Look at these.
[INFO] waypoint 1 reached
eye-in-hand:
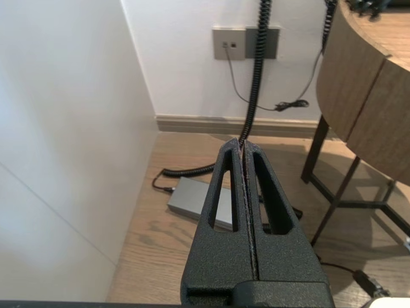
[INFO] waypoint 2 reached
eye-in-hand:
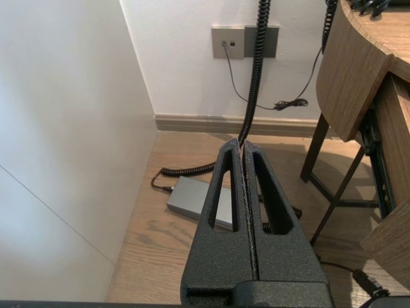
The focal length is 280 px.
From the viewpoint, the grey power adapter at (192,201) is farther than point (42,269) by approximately 30.2 cm.
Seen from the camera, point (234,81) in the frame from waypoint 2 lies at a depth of 85.4 cm.
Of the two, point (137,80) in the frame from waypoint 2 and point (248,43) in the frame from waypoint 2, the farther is point (137,80) in the frame from waypoint 2.
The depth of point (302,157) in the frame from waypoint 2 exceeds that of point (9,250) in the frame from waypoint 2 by 51.1 cm.
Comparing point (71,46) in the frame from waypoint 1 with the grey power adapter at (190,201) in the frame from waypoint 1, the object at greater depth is the grey power adapter at (190,201) in the frame from waypoint 1.
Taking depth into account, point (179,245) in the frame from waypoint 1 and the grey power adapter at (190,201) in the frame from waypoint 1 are 12.5 cm apart.
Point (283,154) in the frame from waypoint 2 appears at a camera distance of 95.2 cm.
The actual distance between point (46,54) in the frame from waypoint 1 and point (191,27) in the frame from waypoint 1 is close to 38.6 cm.
